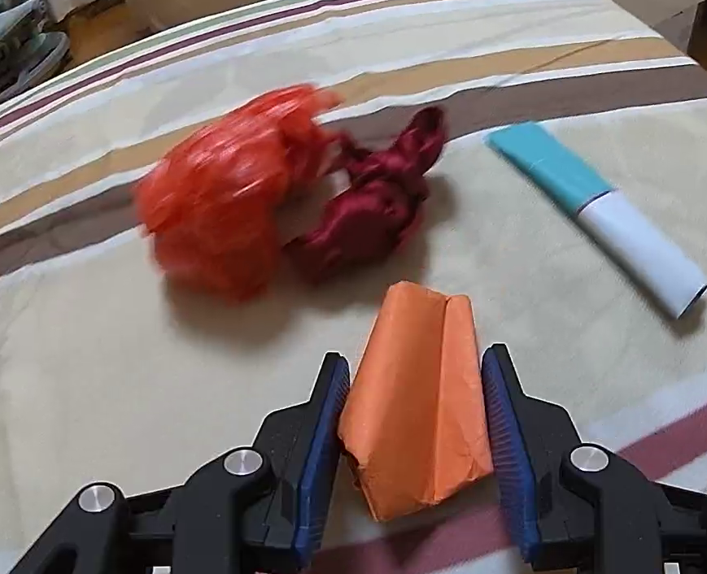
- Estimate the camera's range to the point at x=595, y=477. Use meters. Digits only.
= 0.070
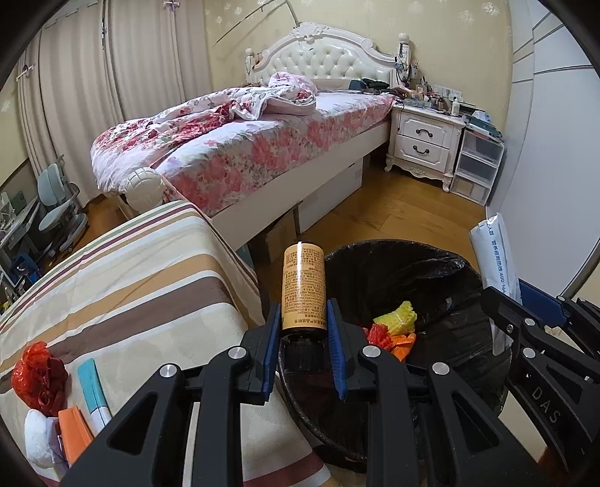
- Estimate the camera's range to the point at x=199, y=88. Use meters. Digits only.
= 2.196
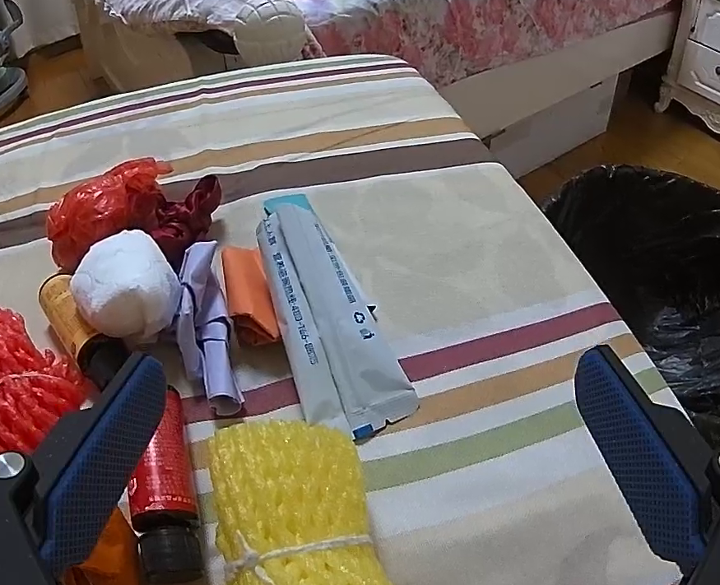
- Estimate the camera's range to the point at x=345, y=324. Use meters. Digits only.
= 0.187
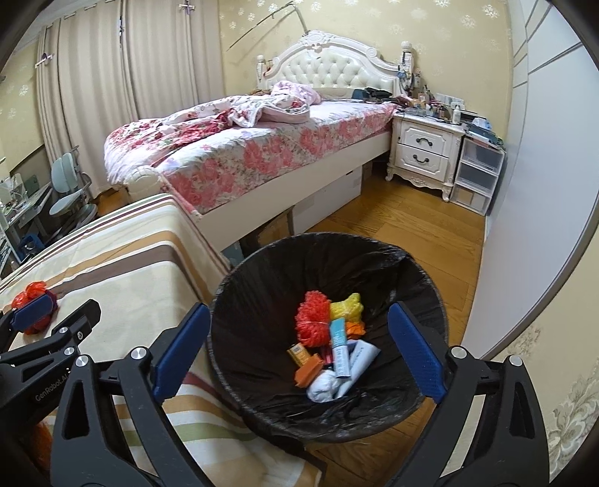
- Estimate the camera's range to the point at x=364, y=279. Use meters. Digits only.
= 0.337
